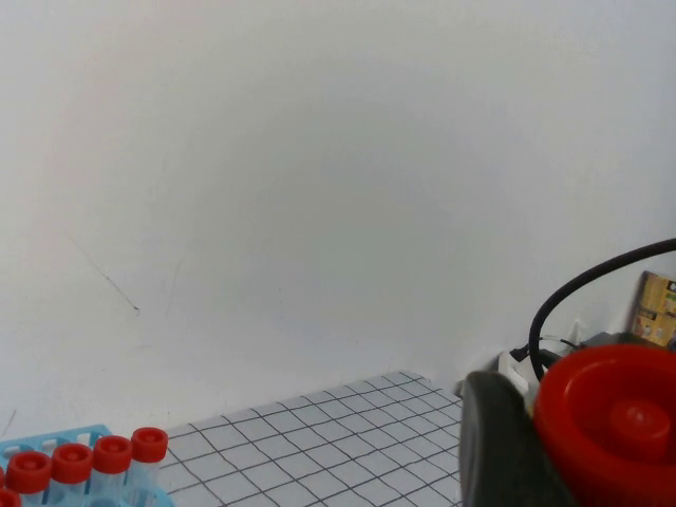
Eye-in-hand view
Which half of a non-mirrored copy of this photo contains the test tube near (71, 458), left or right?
left
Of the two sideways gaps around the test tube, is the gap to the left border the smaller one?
yes
